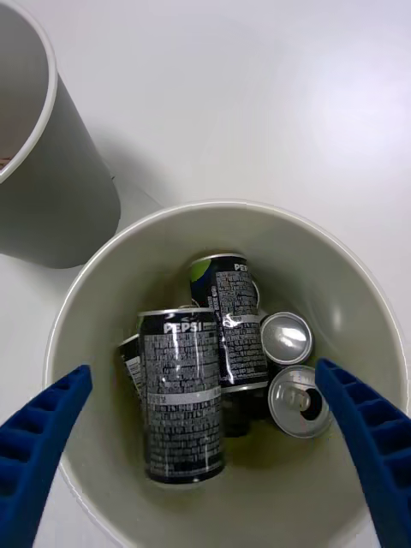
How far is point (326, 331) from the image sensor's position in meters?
0.274

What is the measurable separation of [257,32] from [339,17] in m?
0.126

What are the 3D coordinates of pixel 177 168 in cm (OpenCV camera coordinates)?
(-3.4, -15.3, 47.5)

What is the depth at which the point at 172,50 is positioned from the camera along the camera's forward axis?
1.713 ft

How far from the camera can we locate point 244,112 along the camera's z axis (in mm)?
484

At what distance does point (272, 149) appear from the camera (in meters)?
0.466

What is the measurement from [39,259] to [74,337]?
8.75 inches

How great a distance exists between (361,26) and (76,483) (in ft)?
2.174

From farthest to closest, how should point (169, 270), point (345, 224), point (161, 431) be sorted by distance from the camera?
1. point (345, 224)
2. point (169, 270)
3. point (161, 431)

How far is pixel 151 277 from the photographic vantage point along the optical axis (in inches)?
10.91

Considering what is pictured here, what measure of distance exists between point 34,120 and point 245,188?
267 mm

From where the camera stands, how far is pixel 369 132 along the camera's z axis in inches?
18.09

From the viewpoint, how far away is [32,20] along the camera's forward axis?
260mm

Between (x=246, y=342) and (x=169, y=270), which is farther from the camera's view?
(x=169, y=270)

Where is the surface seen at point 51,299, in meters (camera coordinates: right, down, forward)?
(-0.199, 0.030, 0.445)

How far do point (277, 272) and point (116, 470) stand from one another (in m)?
0.188

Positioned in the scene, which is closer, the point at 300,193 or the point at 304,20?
the point at 300,193

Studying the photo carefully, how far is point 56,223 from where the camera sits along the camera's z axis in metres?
0.328

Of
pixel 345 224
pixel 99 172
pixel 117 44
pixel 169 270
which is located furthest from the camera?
pixel 117 44

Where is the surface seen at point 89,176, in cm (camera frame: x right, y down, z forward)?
(-11.4, -10.2, 34.1)

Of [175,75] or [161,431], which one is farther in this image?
[175,75]

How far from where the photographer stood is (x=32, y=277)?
454mm

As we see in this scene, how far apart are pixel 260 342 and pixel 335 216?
0.825 feet
